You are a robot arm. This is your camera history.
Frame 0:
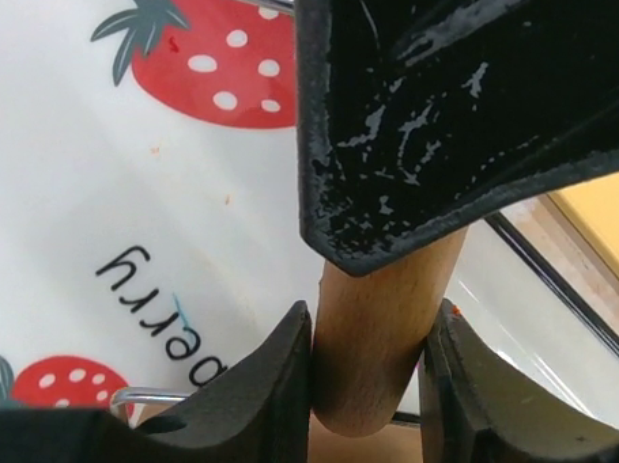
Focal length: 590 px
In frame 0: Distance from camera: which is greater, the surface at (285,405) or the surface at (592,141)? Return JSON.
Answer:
{"result": "surface at (285,405)"}
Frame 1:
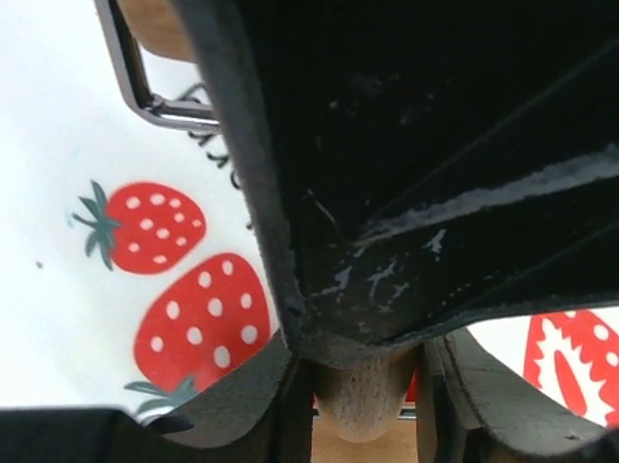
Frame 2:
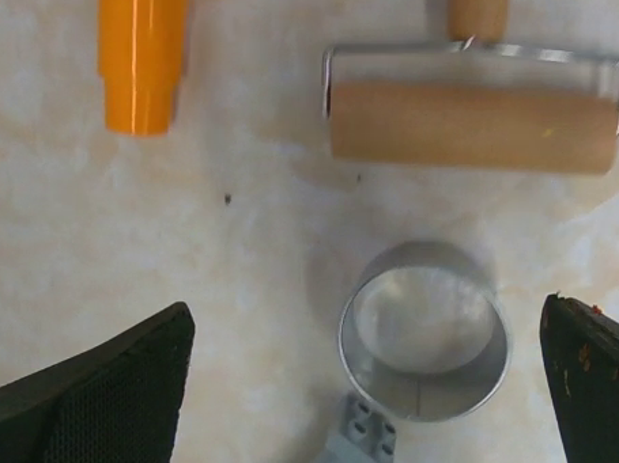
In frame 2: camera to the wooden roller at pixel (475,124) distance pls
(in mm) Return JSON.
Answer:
{"result_mm": 211}
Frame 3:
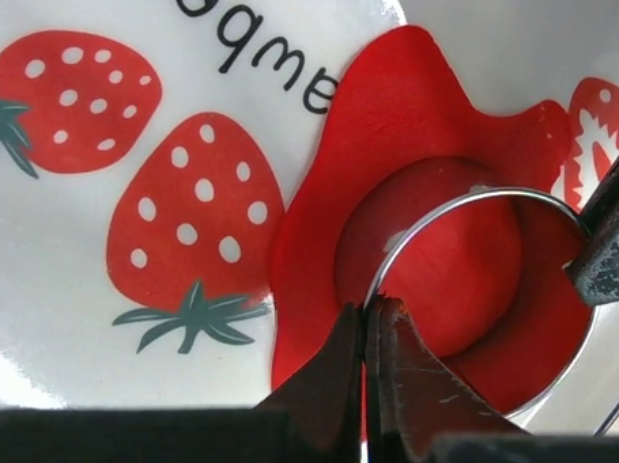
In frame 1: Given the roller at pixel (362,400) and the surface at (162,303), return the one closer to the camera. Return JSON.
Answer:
{"result": "roller at pixel (362,400)"}
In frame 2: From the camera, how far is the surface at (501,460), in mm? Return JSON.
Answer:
{"result_mm": 275}
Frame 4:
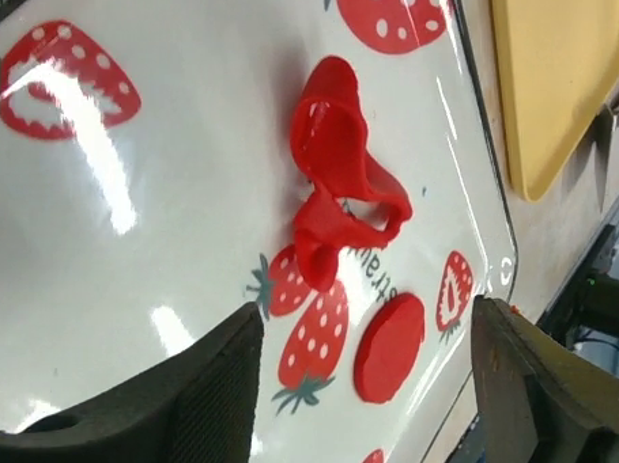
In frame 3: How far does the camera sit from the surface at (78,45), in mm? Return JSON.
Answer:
{"result_mm": 138}
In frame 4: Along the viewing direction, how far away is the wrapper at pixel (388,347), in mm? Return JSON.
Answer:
{"result_mm": 319}
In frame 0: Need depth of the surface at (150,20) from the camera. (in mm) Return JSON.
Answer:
{"result_mm": 220}
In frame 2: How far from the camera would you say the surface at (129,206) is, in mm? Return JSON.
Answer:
{"result_mm": 279}
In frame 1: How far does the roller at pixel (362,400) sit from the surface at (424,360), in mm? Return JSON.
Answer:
{"result_mm": 14}
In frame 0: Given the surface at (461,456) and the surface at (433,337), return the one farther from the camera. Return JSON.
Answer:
{"result": "surface at (433,337)"}
